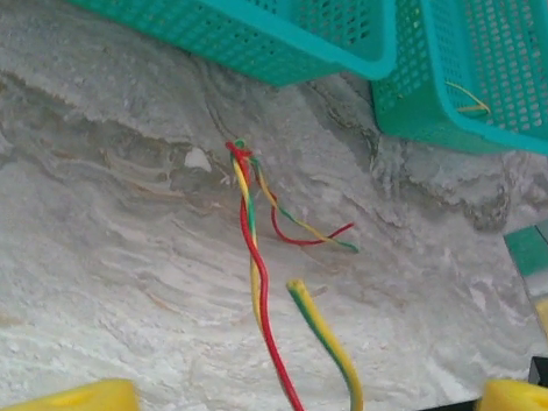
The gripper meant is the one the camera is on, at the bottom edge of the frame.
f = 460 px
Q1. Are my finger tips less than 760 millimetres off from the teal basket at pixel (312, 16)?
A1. Yes

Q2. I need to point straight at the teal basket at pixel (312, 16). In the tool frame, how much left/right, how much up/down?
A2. Right: 4 millimetres, up: 71 millimetres

